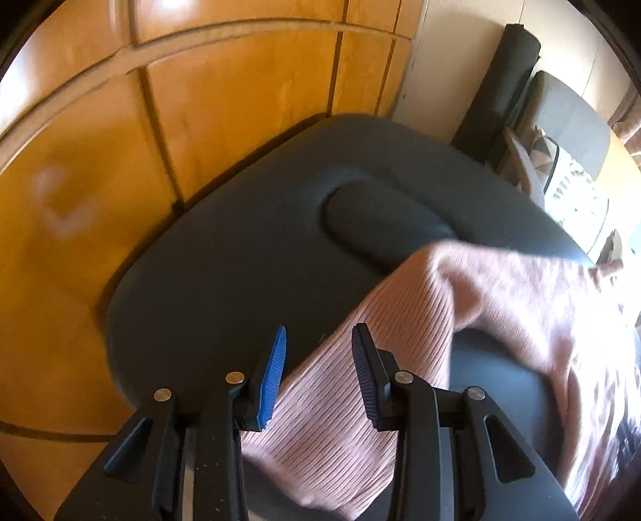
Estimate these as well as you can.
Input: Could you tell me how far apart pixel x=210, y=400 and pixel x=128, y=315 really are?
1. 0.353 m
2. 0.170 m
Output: 2.
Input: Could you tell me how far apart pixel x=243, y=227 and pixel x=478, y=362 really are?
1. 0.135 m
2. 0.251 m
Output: 2.
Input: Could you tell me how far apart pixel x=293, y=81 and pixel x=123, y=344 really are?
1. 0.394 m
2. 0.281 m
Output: 1.
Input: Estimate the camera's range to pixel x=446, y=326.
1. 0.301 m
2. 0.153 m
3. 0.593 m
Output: 2.
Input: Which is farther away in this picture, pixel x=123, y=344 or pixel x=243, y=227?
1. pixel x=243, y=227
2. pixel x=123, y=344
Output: 1.
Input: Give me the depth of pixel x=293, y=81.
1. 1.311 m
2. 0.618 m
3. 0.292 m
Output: 3.
